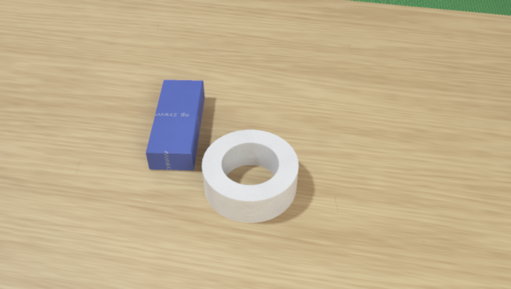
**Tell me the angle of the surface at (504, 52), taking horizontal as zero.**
approximately 0 degrees

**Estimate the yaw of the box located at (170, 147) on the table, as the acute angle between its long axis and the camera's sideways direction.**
approximately 88 degrees

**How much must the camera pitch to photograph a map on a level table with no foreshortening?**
approximately 45 degrees

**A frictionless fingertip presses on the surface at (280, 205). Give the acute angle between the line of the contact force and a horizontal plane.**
approximately 0 degrees

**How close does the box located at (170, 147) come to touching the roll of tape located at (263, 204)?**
approximately 0.9cm

